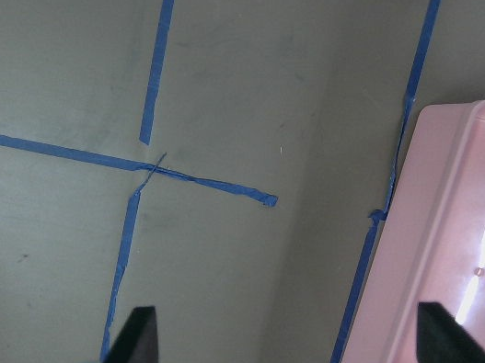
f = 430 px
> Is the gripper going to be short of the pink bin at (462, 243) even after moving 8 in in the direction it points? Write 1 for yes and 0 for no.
1
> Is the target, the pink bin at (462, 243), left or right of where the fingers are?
Right
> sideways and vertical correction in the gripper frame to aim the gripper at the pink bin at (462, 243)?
7.8 in right; 2.2 in down
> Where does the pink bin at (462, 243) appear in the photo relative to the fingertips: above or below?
Above
